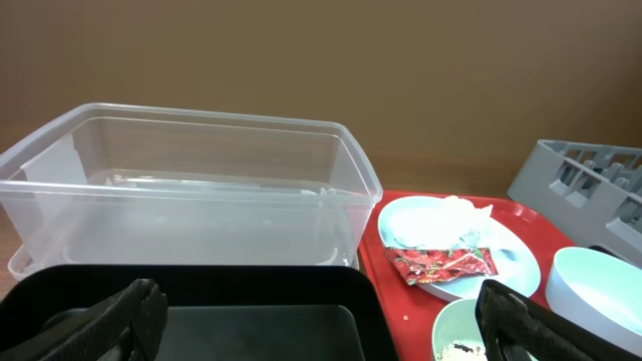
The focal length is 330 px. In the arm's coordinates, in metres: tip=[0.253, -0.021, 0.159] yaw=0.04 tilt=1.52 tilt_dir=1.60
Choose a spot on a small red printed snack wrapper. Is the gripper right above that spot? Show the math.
Small red printed snack wrapper: at (426, 266)
Going straight down, the gripper lands: below the image
Error right in the image ≈ 0.133 m
Error up in the image ≈ 0.184 m
Image right, in the arm's axes = (cos(yaw), sin(yaw)) = (cos(0.04), sin(0.04)) = (0.999, 0.040)
Image up, in the arm's axes = (-sin(yaw), cos(yaw)) = (-0.040, 0.999)
Move = error right · image right + error up · image up = 0.133 · (0.999, 0.040) + 0.184 · (-0.040, 0.999) = (0.126, 0.189) m
Target = tip + move = (0.253, -0.021) + (0.126, 0.189) = (0.379, 0.168) m
Distance to move = √(0.126² + 0.189²) = 0.227 m
Lined up (within 0.02 m)? 0.227 ≥ 0.02, so no
